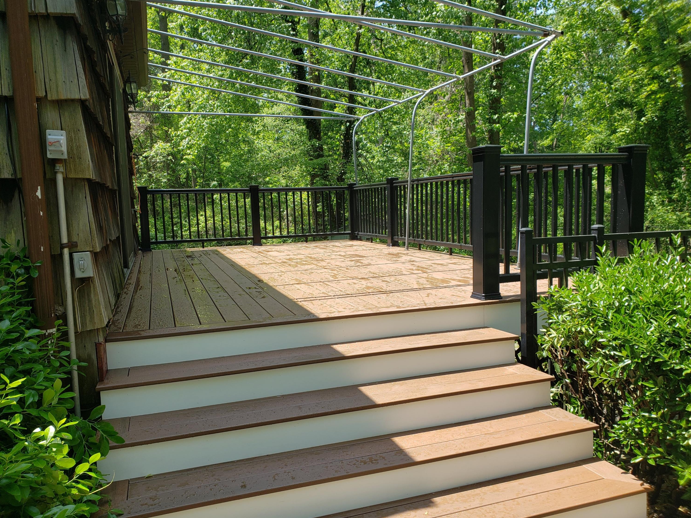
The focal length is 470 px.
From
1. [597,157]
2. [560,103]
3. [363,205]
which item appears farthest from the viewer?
[560,103]

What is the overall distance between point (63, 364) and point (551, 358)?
8.77ft

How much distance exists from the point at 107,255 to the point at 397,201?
14.0ft

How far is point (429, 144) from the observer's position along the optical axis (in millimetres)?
17829

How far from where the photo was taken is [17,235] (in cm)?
210

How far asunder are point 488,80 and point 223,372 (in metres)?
14.0

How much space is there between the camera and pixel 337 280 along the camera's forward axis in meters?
4.11

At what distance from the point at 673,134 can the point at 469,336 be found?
14.6 meters

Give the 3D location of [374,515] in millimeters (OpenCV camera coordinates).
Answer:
(121, 1077, 1982)

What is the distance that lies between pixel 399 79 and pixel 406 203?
10.2 metres

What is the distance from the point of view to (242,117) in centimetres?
1518

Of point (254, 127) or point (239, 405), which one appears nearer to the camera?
point (239, 405)

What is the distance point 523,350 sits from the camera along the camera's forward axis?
10.0 ft

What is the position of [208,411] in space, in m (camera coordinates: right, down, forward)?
(-0.66, 0.74, 2.28)

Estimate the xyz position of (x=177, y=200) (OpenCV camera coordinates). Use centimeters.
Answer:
(-561, -195, 1576)

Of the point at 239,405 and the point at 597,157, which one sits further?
the point at 597,157

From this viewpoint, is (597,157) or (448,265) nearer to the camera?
(597,157)

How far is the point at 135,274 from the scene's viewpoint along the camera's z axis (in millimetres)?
4636

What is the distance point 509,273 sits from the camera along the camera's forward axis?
3440 mm

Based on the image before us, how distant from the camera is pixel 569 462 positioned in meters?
2.39

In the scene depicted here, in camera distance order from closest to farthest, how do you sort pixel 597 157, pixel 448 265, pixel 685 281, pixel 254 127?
1. pixel 685 281
2. pixel 597 157
3. pixel 448 265
4. pixel 254 127

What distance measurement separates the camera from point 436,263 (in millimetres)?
5086

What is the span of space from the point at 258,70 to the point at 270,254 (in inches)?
363
